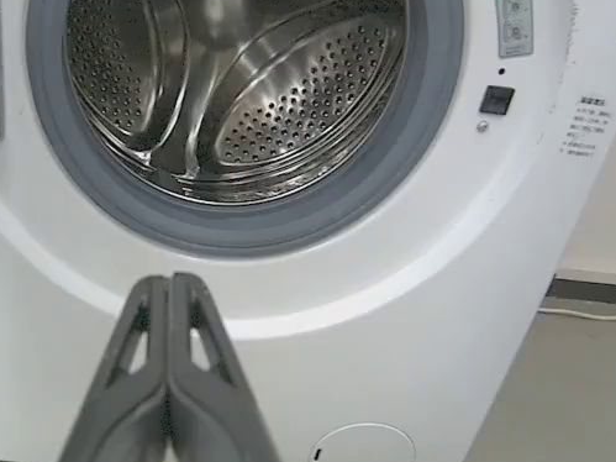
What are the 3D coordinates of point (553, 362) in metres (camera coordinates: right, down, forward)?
(0.397, 0.221, 1.085)

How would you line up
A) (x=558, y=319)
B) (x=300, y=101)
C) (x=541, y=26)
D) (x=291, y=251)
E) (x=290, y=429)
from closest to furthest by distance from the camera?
1. (x=541, y=26)
2. (x=291, y=251)
3. (x=290, y=429)
4. (x=300, y=101)
5. (x=558, y=319)

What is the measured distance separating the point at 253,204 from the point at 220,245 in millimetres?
49

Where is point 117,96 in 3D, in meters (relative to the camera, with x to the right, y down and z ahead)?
(-0.268, -0.189, 0.817)

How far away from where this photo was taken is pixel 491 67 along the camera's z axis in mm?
506

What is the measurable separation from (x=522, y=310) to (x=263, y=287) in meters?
0.237

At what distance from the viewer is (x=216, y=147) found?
0.887 m

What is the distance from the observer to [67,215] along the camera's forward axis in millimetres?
506

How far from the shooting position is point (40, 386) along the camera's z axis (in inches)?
22.15

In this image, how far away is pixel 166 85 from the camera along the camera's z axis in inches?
32.76

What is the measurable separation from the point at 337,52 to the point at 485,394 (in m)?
0.484

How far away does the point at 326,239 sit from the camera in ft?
1.827

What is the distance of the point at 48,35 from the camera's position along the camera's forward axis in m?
0.439

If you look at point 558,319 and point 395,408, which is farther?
point 558,319

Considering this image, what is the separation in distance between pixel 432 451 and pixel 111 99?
0.603 m

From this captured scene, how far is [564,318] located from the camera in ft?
4.031

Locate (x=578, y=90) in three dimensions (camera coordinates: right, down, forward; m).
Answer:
(0.199, -0.105, 0.504)

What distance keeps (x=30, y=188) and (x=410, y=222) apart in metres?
0.334

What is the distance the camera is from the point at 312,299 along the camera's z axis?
57.6cm

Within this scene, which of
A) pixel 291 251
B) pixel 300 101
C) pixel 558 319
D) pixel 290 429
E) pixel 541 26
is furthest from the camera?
pixel 558 319

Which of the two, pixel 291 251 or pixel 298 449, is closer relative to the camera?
pixel 291 251

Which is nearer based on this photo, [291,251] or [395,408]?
[291,251]

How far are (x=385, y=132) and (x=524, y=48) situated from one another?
11.8cm
